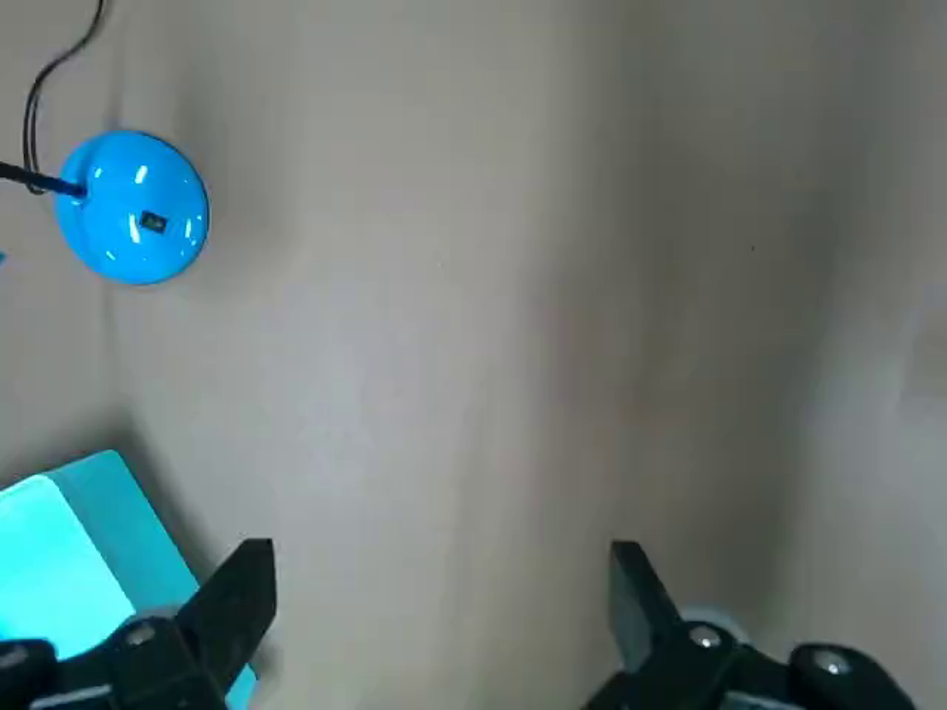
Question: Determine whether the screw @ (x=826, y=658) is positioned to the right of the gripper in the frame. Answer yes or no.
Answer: yes

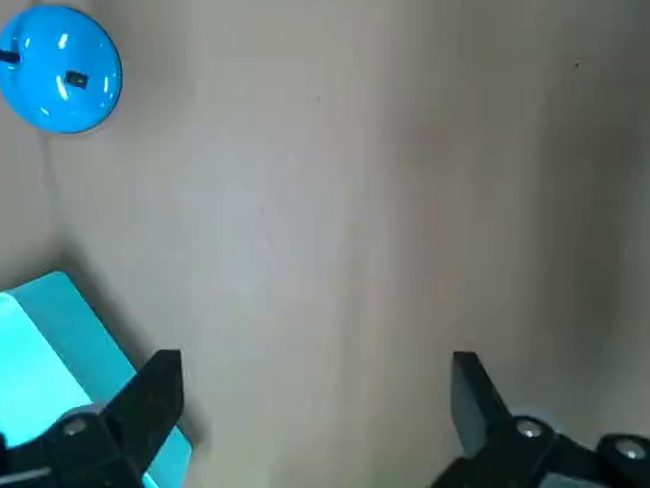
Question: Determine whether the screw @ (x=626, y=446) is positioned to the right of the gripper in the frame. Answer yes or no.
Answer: yes

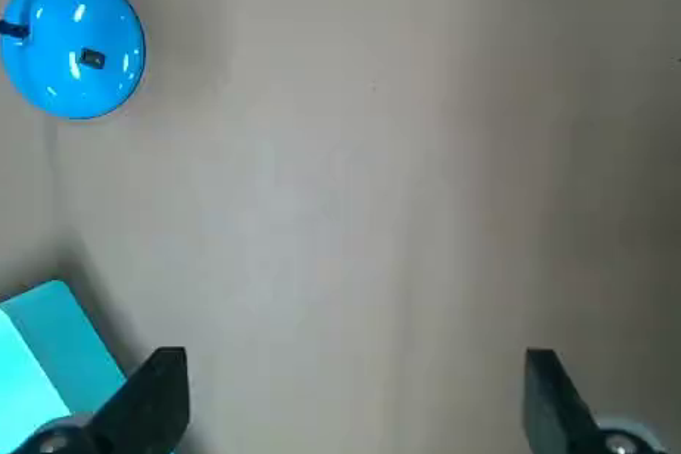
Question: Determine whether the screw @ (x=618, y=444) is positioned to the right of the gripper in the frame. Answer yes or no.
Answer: yes

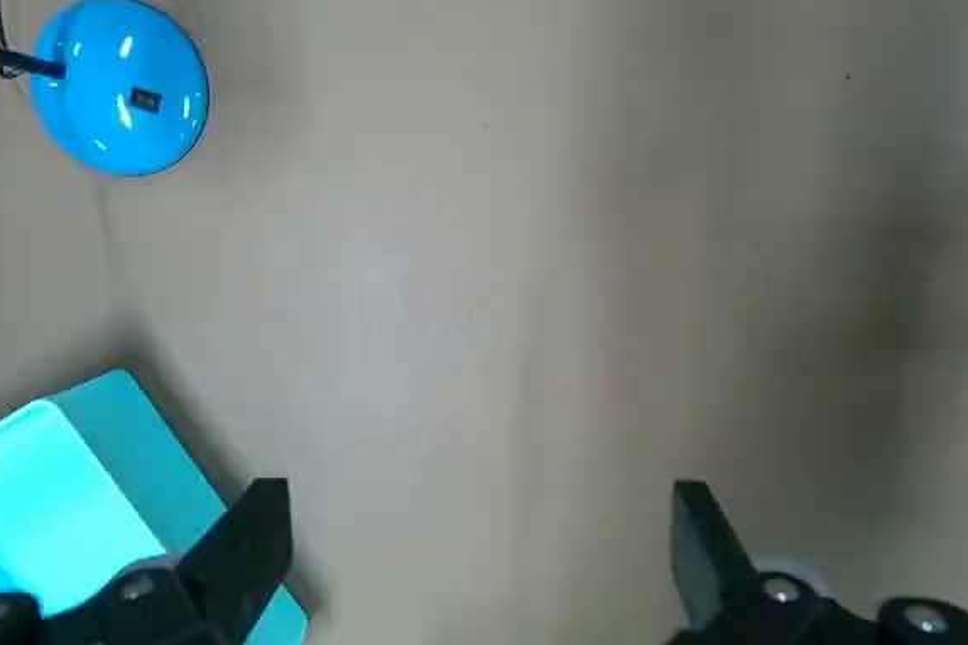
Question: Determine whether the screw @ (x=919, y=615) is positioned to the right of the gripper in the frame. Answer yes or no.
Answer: yes

